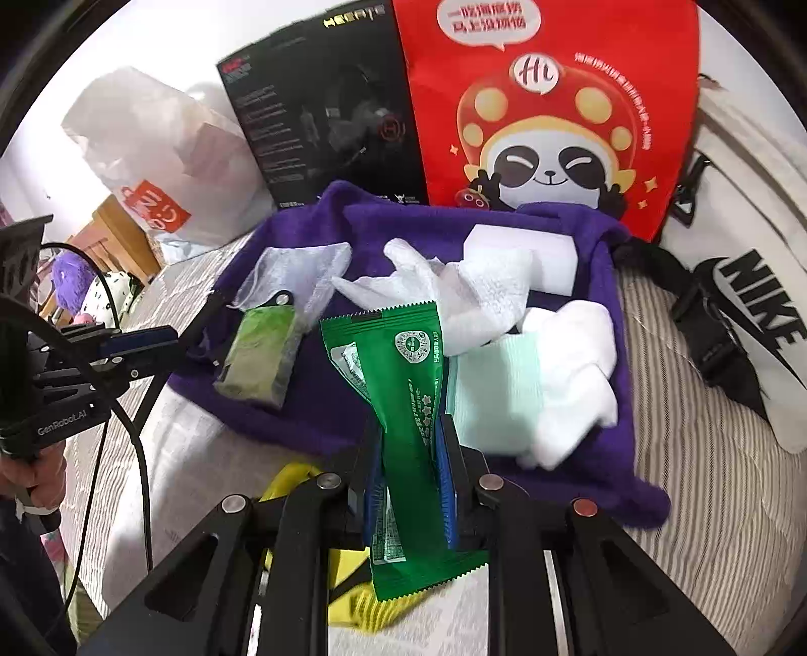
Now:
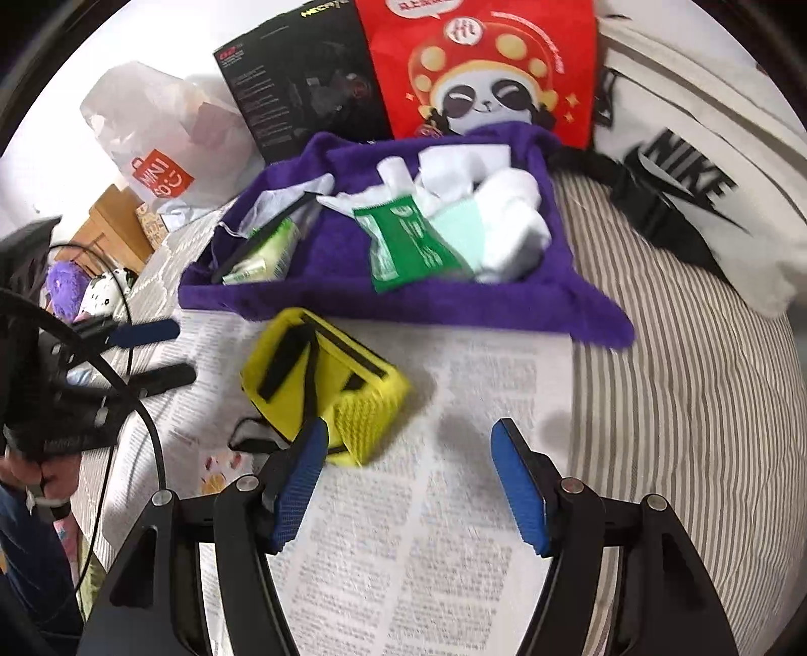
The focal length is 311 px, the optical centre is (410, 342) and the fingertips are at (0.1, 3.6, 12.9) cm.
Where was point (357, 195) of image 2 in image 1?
[380, 280]
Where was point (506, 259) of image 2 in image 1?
[565, 454]
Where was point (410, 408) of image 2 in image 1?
[426, 593]
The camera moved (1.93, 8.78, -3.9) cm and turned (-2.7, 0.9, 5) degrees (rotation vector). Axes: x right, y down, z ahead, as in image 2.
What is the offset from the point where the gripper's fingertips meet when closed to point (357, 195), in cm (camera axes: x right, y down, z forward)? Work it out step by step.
In image 1: (380, 280)
Lens distortion: too large to triangulate
Depth ≈ 28.2 cm
Right of the camera ≈ -5.2 cm
Down from the camera ≈ -14.6 cm
From the fingertips = (right, down, depth) − fingertips = (-5.2, -14.6, 28.2) − (0.1, 3.6, 12.9) = (-5.3, -18.2, 15.3) cm
Between the fingers? no
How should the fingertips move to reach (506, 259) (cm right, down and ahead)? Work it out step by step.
In image 1: (565, 454)
Lens distortion: too large to triangulate
Depth ≈ 16.7 cm
Right of the camera ≈ 5.5 cm
Down from the camera ≈ -4.7 cm
From the fingertips = (right, down, depth) − fingertips = (5.5, -4.7, 16.7) − (0.1, 3.6, 12.9) = (5.4, -8.3, 3.8) cm
Between the fingers? no
